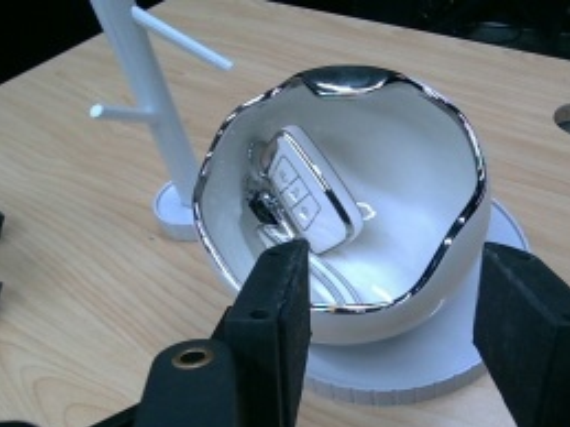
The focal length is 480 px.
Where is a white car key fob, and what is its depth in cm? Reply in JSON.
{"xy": [313, 192], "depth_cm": 24.5}
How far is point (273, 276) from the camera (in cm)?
9.1
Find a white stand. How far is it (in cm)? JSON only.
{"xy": [128, 25], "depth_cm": 24.1}
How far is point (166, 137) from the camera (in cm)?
28.7
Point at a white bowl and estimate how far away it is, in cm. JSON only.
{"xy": [384, 135], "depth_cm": 25.7}
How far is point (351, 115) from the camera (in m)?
0.25
